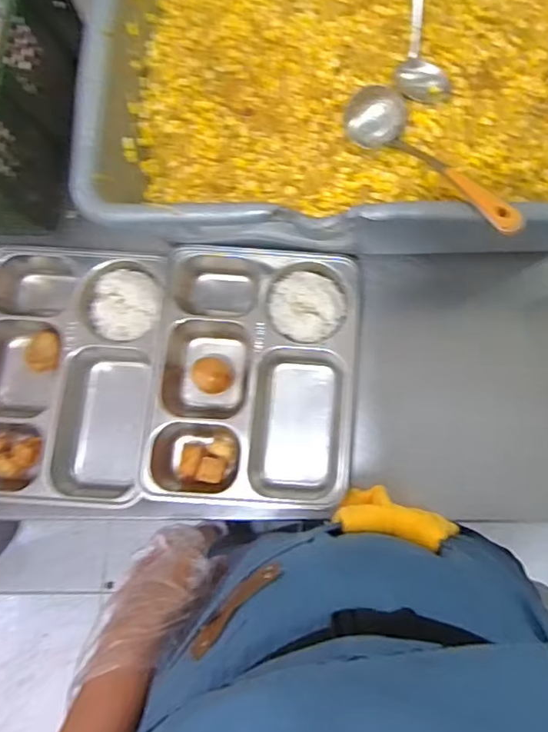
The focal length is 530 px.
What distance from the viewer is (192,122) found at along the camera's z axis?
2.020ft

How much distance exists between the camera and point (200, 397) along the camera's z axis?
0.64 meters

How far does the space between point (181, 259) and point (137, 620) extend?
36.4cm

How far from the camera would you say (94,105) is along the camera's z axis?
21.75 inches

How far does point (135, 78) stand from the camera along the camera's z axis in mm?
617

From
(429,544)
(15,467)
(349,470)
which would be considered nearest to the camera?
(429,544)

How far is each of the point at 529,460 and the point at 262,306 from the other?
394 millimetres

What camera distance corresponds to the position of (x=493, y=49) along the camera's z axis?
23.76 inches

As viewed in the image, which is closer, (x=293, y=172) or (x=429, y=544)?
(x=429, y=544)

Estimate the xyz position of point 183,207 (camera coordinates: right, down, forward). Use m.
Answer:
(-0.080, -0.151, 0.510)

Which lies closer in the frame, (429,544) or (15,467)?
(429,544)

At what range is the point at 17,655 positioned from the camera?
5.017 ft

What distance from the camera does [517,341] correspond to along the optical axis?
25.47 inches

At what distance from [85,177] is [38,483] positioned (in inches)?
12.77

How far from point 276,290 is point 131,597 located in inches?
13.23

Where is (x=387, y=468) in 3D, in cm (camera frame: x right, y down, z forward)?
(16.2, 13.7, 72.9)

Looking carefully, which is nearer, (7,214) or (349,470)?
(349,470)

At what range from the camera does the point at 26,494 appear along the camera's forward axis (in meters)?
0.62

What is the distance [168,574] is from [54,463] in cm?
18.5

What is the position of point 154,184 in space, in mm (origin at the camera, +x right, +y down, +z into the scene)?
(-131, -215, 633)

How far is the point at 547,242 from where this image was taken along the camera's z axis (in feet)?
2.00

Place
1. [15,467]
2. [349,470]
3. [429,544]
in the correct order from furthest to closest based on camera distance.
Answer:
[15,467] > [349,470] > [429,544]

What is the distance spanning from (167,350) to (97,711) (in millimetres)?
326
